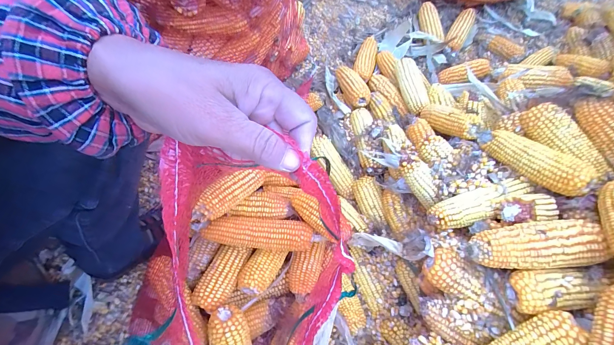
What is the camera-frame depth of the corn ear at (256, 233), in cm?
48.7
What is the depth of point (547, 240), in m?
0.328
